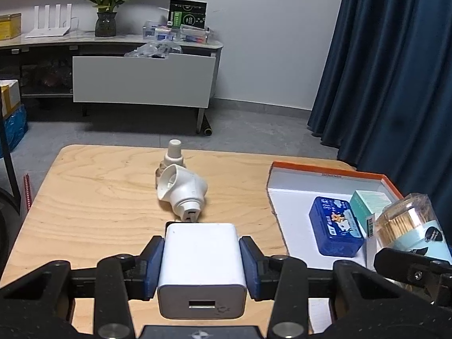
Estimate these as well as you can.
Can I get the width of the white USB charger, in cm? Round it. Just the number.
3
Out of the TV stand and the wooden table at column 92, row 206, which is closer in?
wooden table
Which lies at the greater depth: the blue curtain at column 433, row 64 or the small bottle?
blue curtain
